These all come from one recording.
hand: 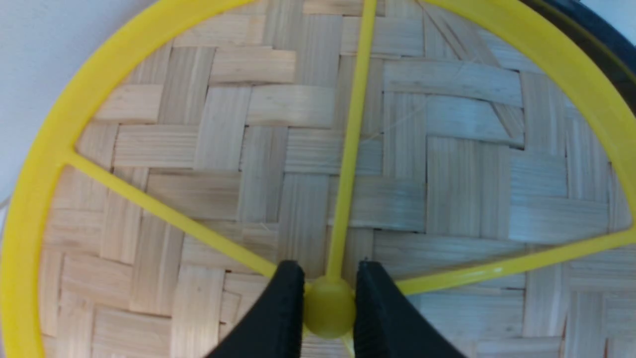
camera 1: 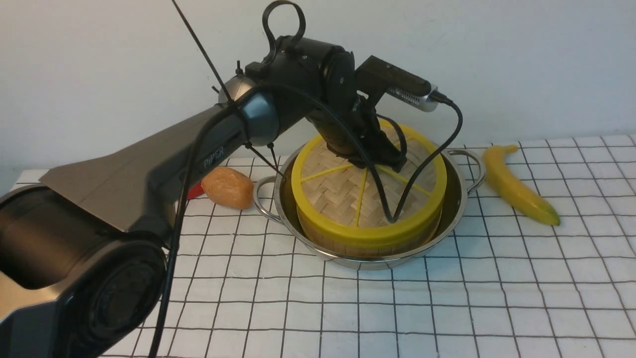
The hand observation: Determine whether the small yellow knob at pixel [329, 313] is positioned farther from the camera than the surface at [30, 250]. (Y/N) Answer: N
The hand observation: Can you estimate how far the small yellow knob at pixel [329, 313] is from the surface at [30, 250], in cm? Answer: Close to 8.7 cm.
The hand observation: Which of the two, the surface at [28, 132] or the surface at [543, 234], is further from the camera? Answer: The more distant is the surface at [28, 132].
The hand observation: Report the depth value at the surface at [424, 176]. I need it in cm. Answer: Maybe 12.1 cm.
